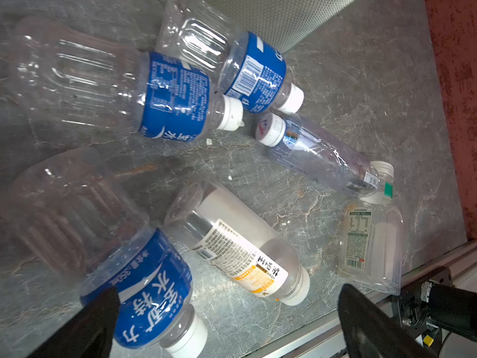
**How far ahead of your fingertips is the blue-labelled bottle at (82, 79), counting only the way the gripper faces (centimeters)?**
about 8.8 centimeters

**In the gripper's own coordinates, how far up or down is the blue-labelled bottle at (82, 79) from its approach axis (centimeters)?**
up by 7.3 centimeters

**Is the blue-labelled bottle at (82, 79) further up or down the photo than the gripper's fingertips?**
up

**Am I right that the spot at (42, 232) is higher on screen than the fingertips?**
yes

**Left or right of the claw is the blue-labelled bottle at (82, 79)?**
left

